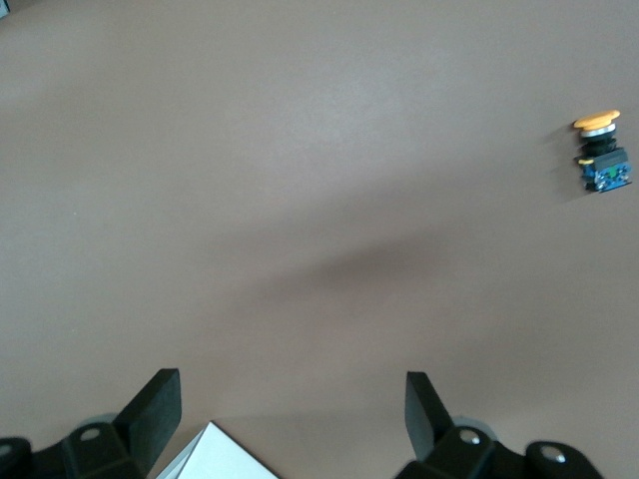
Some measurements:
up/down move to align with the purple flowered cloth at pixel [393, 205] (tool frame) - No purple flowered cloth in this image
